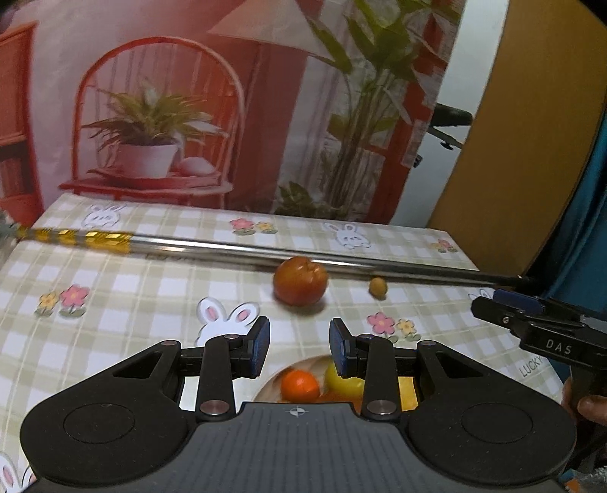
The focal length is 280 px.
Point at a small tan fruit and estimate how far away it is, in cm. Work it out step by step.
Position in the image: (377, 286)
Edges: (378, 276), (378, 300)
Apparent span = 300 - 276 = 24 px
Physical span ≈ 3.6 cm
Distance from the camera = focal length · physical span / apparent span = 280 · 3.6 / 24 = 42.0 cm
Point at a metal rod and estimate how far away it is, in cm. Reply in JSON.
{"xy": [265, 252], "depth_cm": 39.3}
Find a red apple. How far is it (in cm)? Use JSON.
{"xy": [301, 281], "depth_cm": 33.4}
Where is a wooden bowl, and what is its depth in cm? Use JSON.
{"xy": [269, 387], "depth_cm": 23.9}
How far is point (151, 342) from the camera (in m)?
0.27
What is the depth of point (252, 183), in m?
0.69
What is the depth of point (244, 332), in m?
0.31
